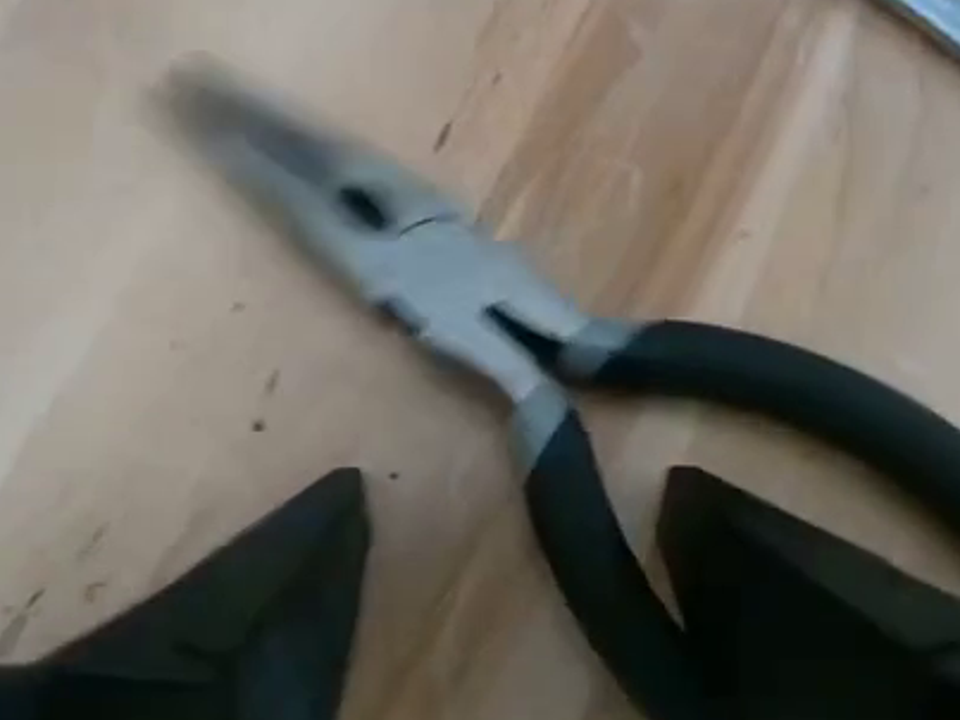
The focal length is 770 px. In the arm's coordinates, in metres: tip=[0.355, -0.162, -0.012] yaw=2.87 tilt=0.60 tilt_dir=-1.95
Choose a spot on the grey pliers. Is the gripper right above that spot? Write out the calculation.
Grey pliers: at (384, 232)
Going straight down, the gripper lands at: (513, 507)
Error right in the image ~ -0.019 m
Error up in the image ~ 0.036 m
Image right, in the arm's axes = (cos(yaw), sin(yaw)) = (cos(2.87), sin(2.87)) = (-0.963, 0.268)
Image up, in the arm's axes = (-sin(yaw), cos(yaw)) = (-0.268, -0.963)
Move = error right * image right + error up * image up = -0.019 * (-0.963, 0.268) + 0.036 * (-0.268, -0.963) = (0.009, -0.040) m
New position = tip + move = (0.355, -0.162) + (0.009, -0.040) = (0.364, -0.202) m
Distance to move = sqrt(0.009**2 + (-0.040)**2) = 0.041 m
Lined up (within 0.02 m)? 0.041 >= 0.02, so no
